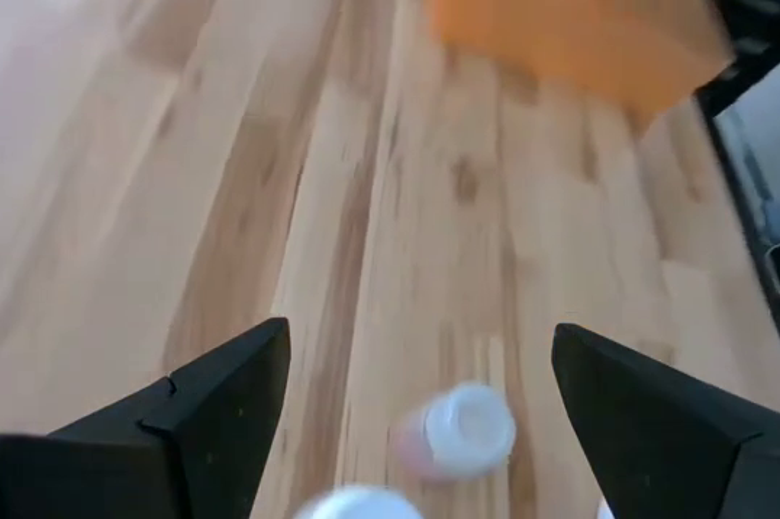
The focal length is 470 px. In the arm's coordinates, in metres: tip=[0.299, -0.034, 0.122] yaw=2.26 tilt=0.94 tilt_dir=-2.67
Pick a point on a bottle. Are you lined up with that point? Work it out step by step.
Bottle: at (455, 437)
Spot straight below the gripper: (326, 449)
Gap right in the picture ≈ 0.040 m
Gap up in the picture ≈ -0.003 m
Picture right, in the arm's axes = (cos(yaw), sin(yaw)) = (cos(2.26), sin(2.26)) = (-0.636, 0.772)
Picture up, in the arm's axes = (-sin(yaw), cos(yaw)) = (-0.772, -0.636)
Move = gap right × picture right + gap up × picture up = 0.040 × (-0.636, 0.772) + (-0.003) × (-0.772, -0.636) = (-0.023, 0.033) m
Goal = tip + move = (0.299, -0.034) + (-0.023, 0.033) = (0.276, -0.001) m
Distance to move = √((-0.023)² + 0.033²) = 0.040 m
Lined up (within 0.02 m)? 0.040 ≥ 0.02, so no
